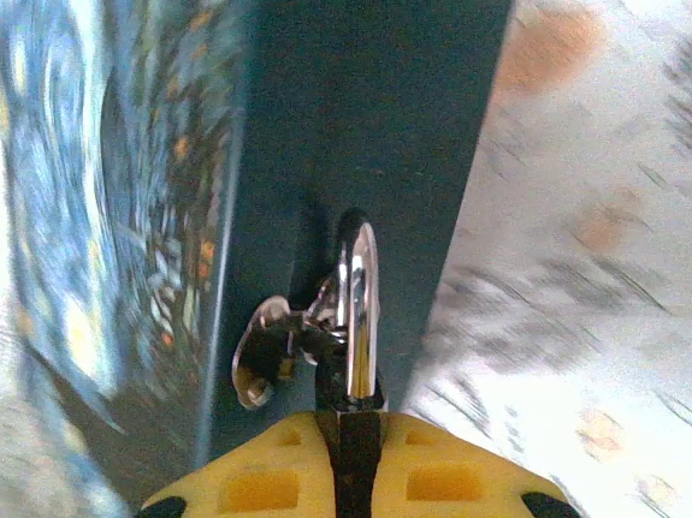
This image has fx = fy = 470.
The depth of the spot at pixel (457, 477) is 7 centimeters.
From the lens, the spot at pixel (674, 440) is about 13 centimeters away.
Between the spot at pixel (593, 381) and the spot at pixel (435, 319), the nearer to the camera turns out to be the spot at pixel (593, 381).
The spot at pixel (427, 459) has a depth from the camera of 7 centimeters.
